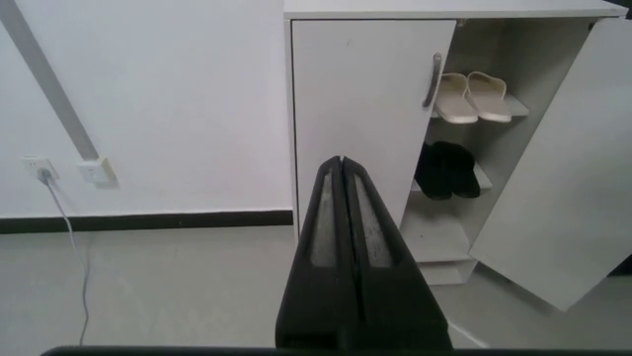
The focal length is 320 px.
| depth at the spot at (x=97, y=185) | 1018mm |
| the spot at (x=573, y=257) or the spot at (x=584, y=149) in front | The spot at (x=584, y=149) |
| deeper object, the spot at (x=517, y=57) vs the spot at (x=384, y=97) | The spot at (x=517, y=57) |
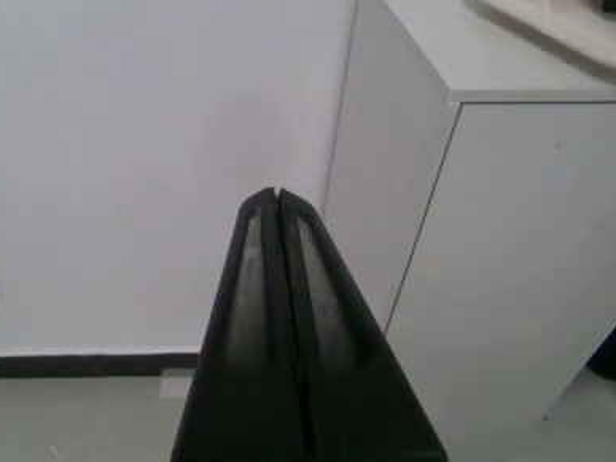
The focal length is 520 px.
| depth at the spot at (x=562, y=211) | 439mm |
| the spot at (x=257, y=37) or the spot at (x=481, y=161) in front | The spot at (x=481, y=161) |
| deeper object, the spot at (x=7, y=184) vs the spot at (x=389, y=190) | The spot at (x=7, y=184) |
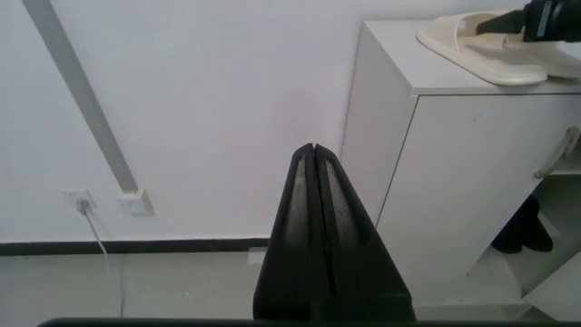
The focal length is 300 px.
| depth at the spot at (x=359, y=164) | 612mm |
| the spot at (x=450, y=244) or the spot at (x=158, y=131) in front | The spot at (x=450, y=244) |
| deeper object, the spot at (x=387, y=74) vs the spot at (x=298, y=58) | The spot at (x=298, y=58) |
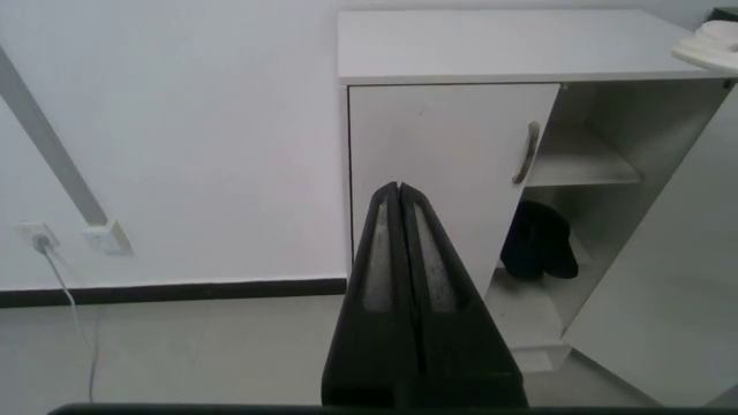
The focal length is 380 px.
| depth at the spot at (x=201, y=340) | 1030mm |
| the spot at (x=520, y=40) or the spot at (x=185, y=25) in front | The spot at (x=520, y=40) |
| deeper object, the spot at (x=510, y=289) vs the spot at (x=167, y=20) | The spot at (x=510, y=289) |
